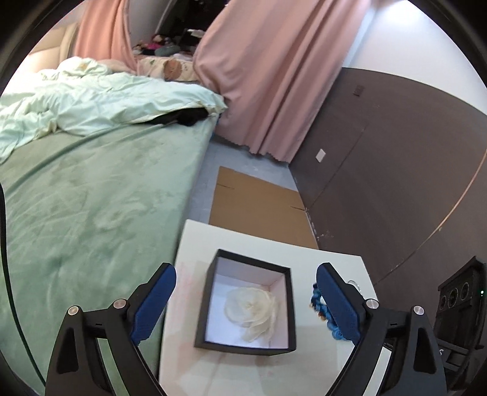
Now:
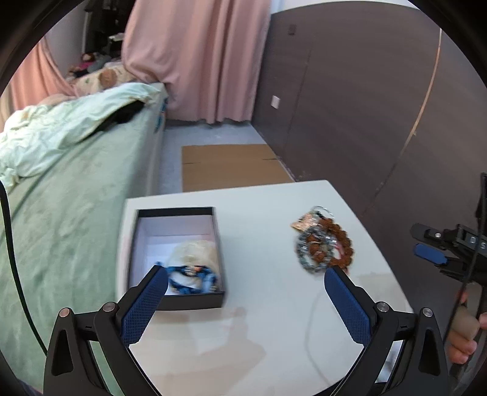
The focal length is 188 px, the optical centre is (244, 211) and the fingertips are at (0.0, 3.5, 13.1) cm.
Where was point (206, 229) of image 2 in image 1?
[268, 282]
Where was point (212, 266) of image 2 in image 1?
[273, 318]
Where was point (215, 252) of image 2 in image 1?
[279, 308]
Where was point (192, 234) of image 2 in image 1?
[253, 282]
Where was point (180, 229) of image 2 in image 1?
[247, 276]
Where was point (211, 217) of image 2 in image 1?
[285, 277]
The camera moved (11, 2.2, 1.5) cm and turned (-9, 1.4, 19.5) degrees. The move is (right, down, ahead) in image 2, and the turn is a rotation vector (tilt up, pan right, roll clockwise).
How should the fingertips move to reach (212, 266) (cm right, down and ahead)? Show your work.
Match in image 1: (273, 318)
Lens distortion: too large to triangulate
Depth by eye ~ 20.9 cm
Right of the camera ~ -3.7 cm
Down from the camera ~ 6.3 cm
Offset = (right, down, depth) - fingertips = (-3.7, 6.3, 20.9) - (0.0, 3.5, 13.1) = (-3.7, 2.8, 7.8) cm
Between the fingers? no
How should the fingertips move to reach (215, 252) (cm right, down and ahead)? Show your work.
Match in image 1: (279, 308)
Lens distortion: too large to triangulate
Depth by eye ~ 21.4 cm
Right of the camera ~ -3.4 cm
Down from the camera ~ 4.8 cm
Offset = (right, down, depth) - fingertips = (-3.4, 4.8, 21.4) - (0.0, 3.5, 13.1) = (-3.4, 1.3, 8.3) cm
Between the fingers? no
